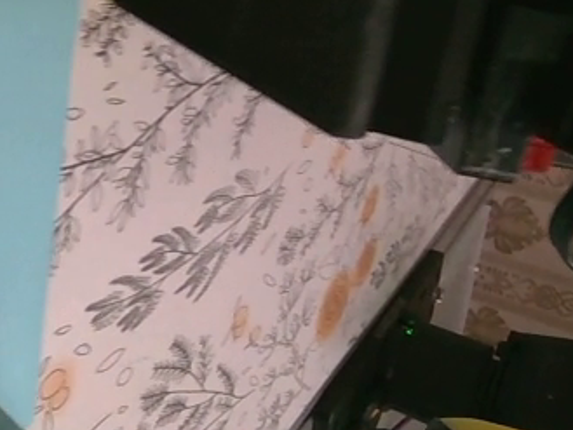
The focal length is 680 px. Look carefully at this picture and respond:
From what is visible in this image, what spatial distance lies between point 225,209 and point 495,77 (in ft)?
0.46

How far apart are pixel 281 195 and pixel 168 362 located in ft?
0.26

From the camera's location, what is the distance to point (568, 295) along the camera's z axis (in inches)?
27.95

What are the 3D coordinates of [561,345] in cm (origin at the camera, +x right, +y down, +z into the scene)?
(15.5, 7.4, 40.8)

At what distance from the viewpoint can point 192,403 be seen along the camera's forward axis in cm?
24.4

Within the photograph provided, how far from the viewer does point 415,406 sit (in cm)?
44.1

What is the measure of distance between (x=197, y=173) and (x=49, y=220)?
0.199 feet

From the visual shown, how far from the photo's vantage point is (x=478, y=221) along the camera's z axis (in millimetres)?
678

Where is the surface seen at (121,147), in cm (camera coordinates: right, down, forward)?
(-4.2, -1.7, 16.6)

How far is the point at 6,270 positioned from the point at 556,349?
1.132 feet

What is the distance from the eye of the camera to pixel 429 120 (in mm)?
91

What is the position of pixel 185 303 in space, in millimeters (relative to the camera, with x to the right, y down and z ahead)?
(-33, 29, 219)

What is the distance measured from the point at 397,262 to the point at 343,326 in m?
0.08

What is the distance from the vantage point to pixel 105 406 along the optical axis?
0.19 metres

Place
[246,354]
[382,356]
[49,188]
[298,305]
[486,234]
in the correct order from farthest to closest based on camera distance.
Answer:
[486,234], [382,356], [298,305], [246,354], [49,188]

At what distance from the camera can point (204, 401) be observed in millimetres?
253

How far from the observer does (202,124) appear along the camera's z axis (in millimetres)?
197

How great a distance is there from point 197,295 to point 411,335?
25.5 centimetres

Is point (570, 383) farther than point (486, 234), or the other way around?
point (486, 234)

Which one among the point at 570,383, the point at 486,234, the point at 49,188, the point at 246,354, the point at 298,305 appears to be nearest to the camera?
the point at 49,188

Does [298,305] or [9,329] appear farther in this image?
[298,305]

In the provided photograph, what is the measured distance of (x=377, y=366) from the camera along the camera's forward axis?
0.44m

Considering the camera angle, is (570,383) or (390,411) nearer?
(570,383)
